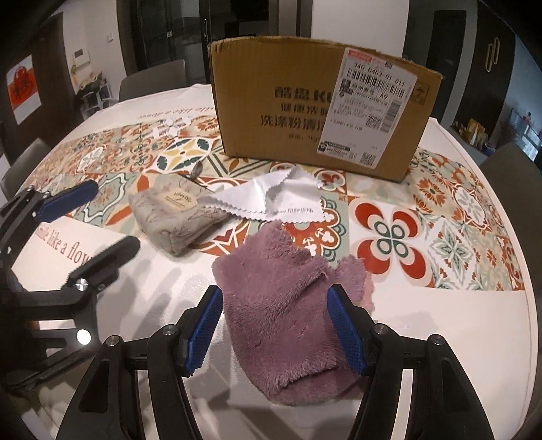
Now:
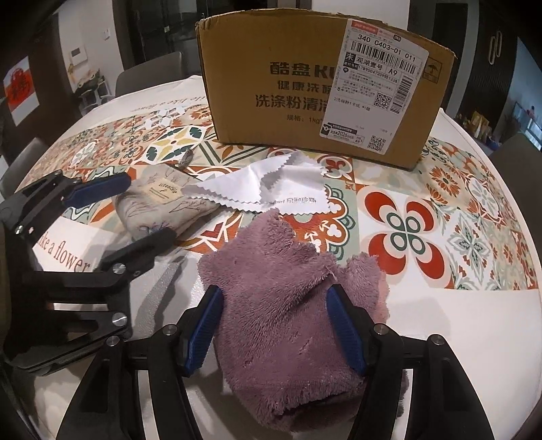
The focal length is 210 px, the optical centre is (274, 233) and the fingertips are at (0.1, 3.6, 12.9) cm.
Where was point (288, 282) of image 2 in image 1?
[289, 280]
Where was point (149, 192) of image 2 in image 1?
[165, 200]
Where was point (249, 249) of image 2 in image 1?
[254, 254]
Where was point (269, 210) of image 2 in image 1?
[272, 220]
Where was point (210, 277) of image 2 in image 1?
[222, 277]
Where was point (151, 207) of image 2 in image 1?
[170, 214]
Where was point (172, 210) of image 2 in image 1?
[190, 218]
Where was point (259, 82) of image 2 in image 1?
[264, 103]
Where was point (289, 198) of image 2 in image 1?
[290, 208]
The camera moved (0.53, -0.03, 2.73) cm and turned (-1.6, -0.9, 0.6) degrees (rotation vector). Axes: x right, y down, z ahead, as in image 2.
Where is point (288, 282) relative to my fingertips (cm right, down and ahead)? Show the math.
In image 1: (289, 280)
Lens distortion: small
With the camera's turn undone = (289, 280) rotated by (1.6, 0.9, -0.6) degrees = (293, 274)
Disparity in y = 274 − 282 = -8 px, too small to triangulate
Depth by eye ≈ 10.9 cm
Right of the camera = (x − centre x) × depth / focal length = (288 − 274) × 10.9 / 210 = 0.7 cm
Down from the camera = (y − centre y) × depth / focal length = (282 − 233) × 10.9 / 210 = 2.5 cm
From the fingertips = (right, down, depth) − fingertips = (0.7, 2.5, 10.9) − (0.1, 3.6, 12.9) = (0.6, -1.1, -2.0) cm
Between the fingers? maybe
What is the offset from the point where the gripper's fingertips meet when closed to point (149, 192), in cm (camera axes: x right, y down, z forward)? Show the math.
In image 1: (165, 200)
Lens distortion: too large to triangulate
Depth by eye ≈ 15.5 cm
Right of the camera ≈ -10.7 cm
Down from the camera ≈ -3.5 cm
From the fingertips = (right, down, depth) − fingertips = (-10.7, -3.5, 15.5) − (0.1, 3.6, 12.9) = (-10.8, -7.1, 2.6) cm
Between the fingers? no
